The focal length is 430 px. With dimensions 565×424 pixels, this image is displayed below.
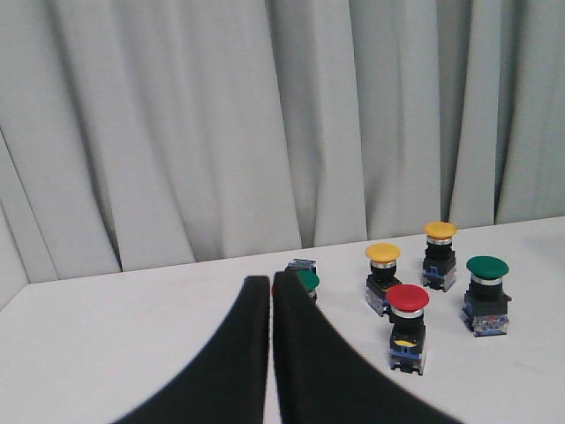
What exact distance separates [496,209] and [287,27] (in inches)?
17.22

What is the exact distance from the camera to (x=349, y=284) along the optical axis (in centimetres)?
57.4

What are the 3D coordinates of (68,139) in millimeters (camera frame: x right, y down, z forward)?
(-294, -73, 598)

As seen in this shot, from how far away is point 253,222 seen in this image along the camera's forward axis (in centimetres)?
67.0

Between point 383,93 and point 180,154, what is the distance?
0.307 m

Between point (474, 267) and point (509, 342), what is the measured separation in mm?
83

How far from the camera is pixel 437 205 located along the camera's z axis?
2.243 ft

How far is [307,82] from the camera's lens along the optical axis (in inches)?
23.43

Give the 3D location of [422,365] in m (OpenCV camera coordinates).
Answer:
(0.132, 0.163, 0.411)

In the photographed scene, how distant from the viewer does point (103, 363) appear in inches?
19.07

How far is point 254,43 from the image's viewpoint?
22.26 inches

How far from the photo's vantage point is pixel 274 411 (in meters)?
0.413

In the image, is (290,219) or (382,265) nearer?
(382,265)

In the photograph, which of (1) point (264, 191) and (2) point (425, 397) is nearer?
(2) point (425, 397)

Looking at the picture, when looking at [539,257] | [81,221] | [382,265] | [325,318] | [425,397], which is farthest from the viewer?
[81,221]

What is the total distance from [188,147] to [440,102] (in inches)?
14.66

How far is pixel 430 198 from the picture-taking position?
676 mm

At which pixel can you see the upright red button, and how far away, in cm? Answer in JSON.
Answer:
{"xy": [408, 297], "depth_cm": 40.1}
